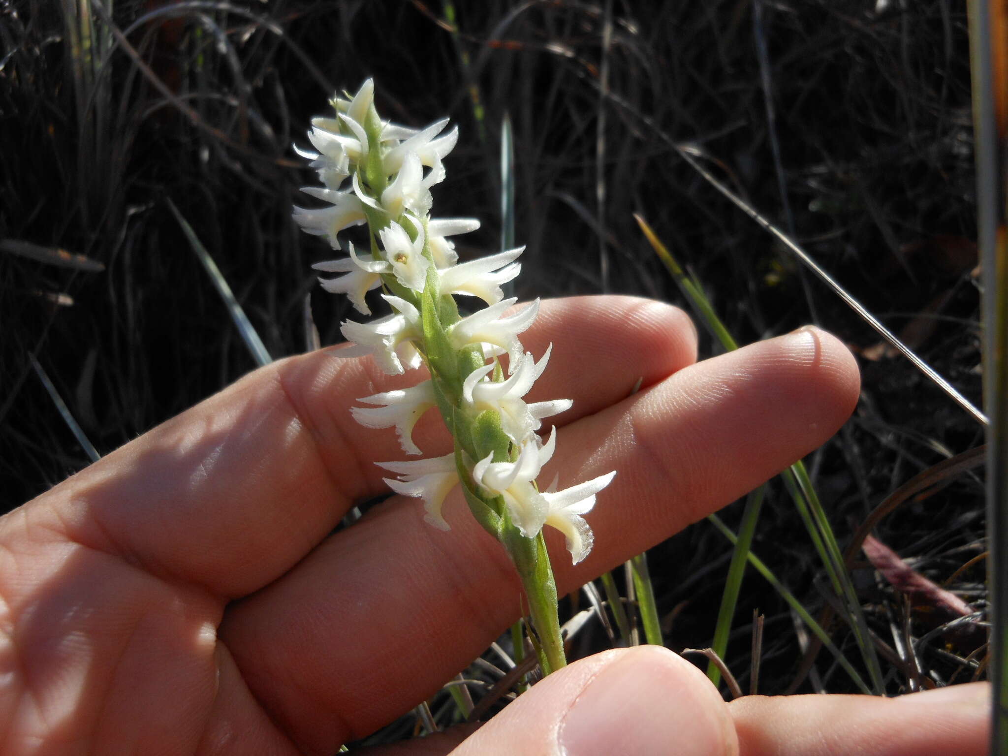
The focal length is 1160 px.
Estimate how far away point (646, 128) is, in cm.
27.6
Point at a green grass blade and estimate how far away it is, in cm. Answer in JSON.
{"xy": [791, 476], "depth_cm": 20.2}
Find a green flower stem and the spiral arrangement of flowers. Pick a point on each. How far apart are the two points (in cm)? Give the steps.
Green flower stem: pixel (465, 424), depth ≈ 15.8 cm
Spiral arrangement of flowers: pixel (444, 342), depth ≈ 16.0 cm
Gap across the image ≈ 1.2 cm
Depth gap = 16.0 - 15.8 = 0.2 cm
Distance = √(gap across the image² + depth gap²) = √(1.2² + 0.2²) = 1.2 cm
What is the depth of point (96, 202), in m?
0.235
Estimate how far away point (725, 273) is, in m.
0.266
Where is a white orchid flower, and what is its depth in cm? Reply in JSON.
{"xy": [511, 397], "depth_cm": 15.8}
